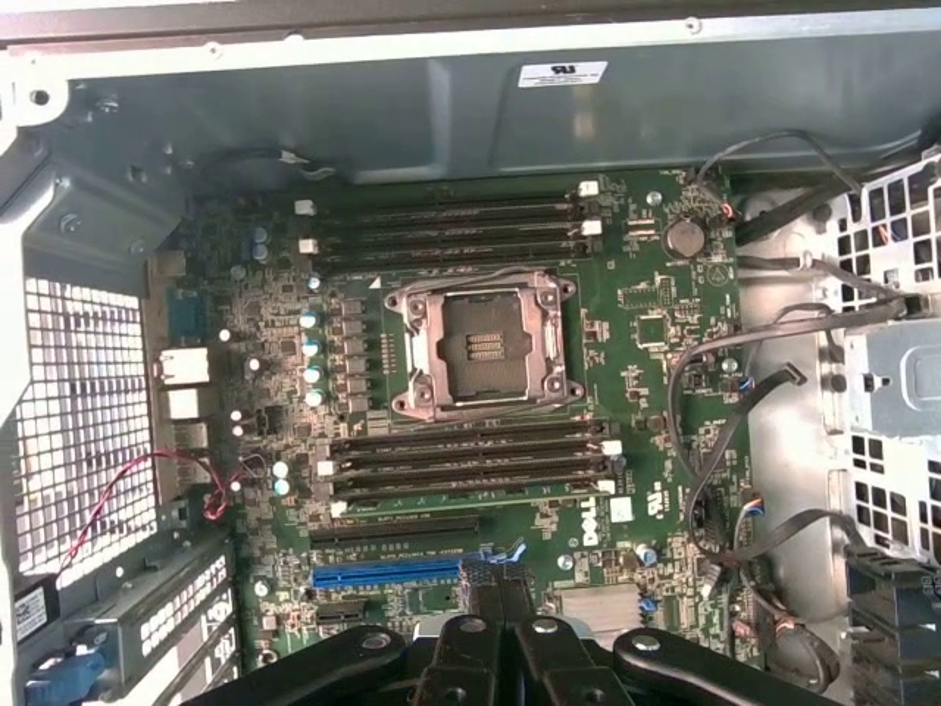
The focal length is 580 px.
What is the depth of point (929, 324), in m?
0.24
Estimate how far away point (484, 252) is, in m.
0.31
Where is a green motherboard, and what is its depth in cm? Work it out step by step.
Position in the image: (397, 430)
Edge pixels: (211, 429), (665, 411)
Size in the image = √((665 − 211)² + (429 − 411)²) = 454 px
Actual size ≈ 24.6 cm
Distance = focal length × actual size / size in the image = 580 × 24.6 / 454 = 31.4 cm
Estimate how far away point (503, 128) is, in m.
0.25
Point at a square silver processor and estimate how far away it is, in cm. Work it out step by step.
Position in the image: (485, 346)
Edge pixels: (408, 351), (562, 340)
Size in the image = √((562 − 408)² + (351 − 340)²) = 154 px
Actual size ≈ 8.3 cm
Distance = focal length × actual size / size in the image = 580 × 8.3 / 154 = 31.3 cm
